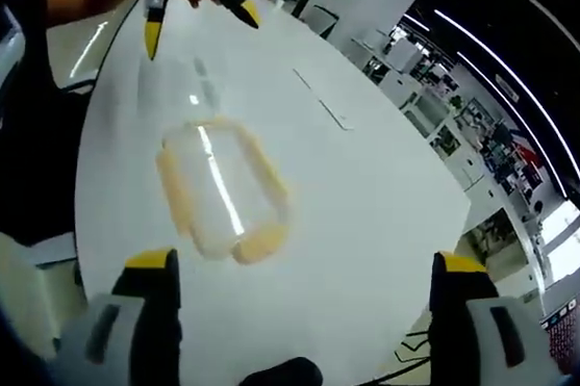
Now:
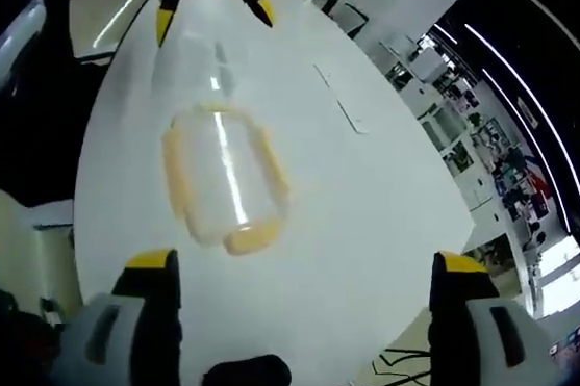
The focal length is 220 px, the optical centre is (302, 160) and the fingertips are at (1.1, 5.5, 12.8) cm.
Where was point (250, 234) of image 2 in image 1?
[256, 243]
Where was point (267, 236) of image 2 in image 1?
[272, 244]
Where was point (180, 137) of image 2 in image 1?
[174, 156]
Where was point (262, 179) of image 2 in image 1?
[261, 188]
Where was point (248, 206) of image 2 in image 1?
[250, 215]
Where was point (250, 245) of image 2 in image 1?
[257, 253]
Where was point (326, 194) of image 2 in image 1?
[323, 194]
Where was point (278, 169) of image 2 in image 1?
[275, 176]
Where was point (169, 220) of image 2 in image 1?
[173, 236]
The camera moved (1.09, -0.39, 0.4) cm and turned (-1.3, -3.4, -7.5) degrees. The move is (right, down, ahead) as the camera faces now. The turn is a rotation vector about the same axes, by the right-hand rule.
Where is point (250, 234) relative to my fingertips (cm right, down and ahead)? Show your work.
Match in image 1: (256, 243)
Lens distortion: small
Without the rotation = (256, 243) rotated by (1.3, 3.4, 7.5) degrees = (260, 231)
Disparity in x = 260 - 250 = 10 px
Pixels from centre = 260 - 302 = -42 px
Depth = (focal length · move right - pixels from centre · move ahead) / disparity = (220 · 1.09 - (-42) · 0.4) / 10 = (239.8 - (-16.8)) / 10 = 256.6 / 10 = 25.7 cm
Right of the camera ≈ -6.5 cm
Down from the camera ≈ 9.3 cm
Offset = (right, down, depth) - fingertips = (-6.5, 9.3, 25.7) - (1.1, 5.5, 12.8) = (-7.6, 3.8, 12.9) cm
Between the fingers? no
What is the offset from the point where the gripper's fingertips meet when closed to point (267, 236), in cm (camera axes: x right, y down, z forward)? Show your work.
Match in image 1: (272, 244)
Lens distortion: small
Without the rotation = (272, 244) rotated by (1.3, 3.4, 7.5) degrees = (275, 234)
Disparity in x = 275 - 267 = 8 px, too small to triangulate
Depth ≈ 26.3 cm
Right of the camera ≈ -4.4 cm
Down from the camera ≈ 9.7 cm
Offset = (right, down, depth) - fingertips = (-4.4, 9.7, 26.3) - (1.1, 5.5, 12.8) = (-5.5, 4.2, 13.5) cm
Between the fingers? no
